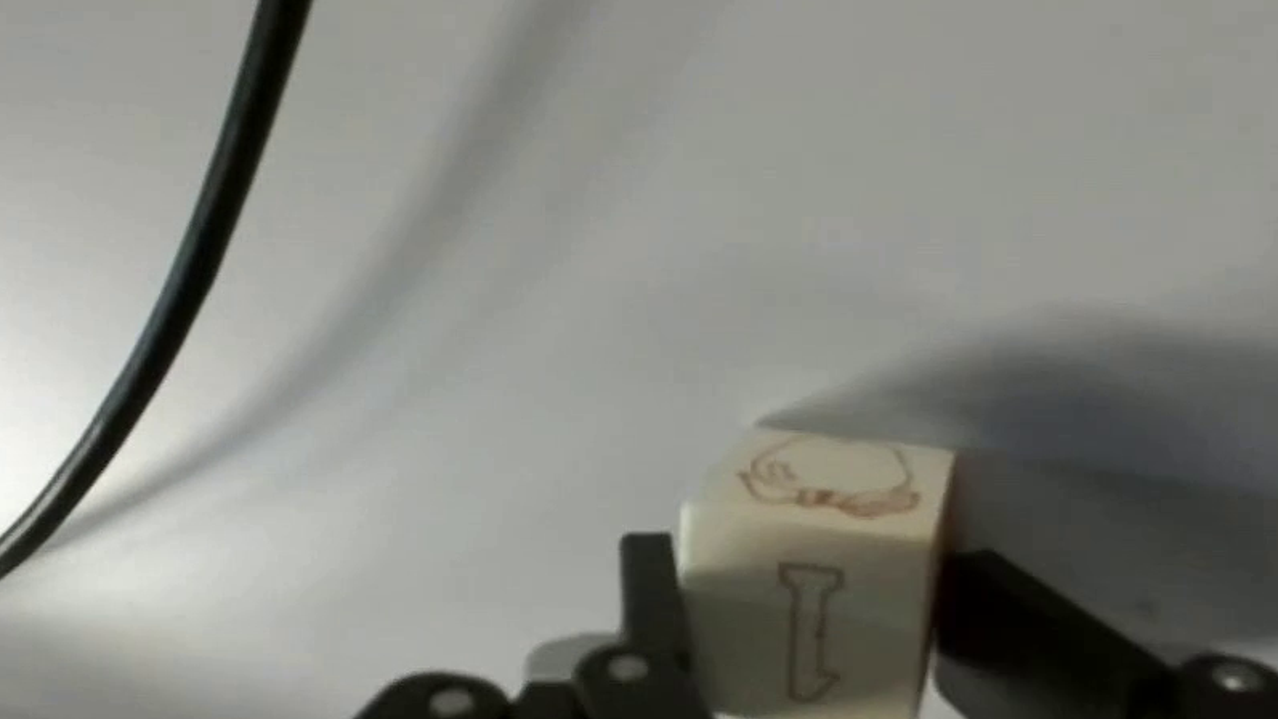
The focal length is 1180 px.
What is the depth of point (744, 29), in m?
0.152
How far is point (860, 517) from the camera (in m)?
0.142
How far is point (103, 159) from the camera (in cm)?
19.4
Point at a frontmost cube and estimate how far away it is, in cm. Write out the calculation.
Position in the image: (813, 612)
Endpoints: (678, 565), (933, 600)
Apparent size = √((933 − 678)² + (600 − 565)²) = 257 px
Physical size ≈ 3.1 cm
Depth = focal length × physical size ÷ apparent size = 1180 × 3.1 ÷ 257 = 14.2 cm
